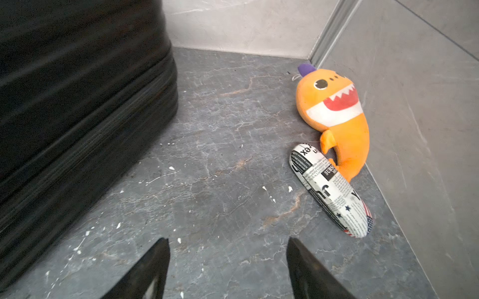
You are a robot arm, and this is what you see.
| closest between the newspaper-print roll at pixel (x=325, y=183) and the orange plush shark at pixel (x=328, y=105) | newspaper-print roll |
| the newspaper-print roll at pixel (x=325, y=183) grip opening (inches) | 2.3 |
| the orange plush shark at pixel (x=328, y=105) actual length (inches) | 8.4 |
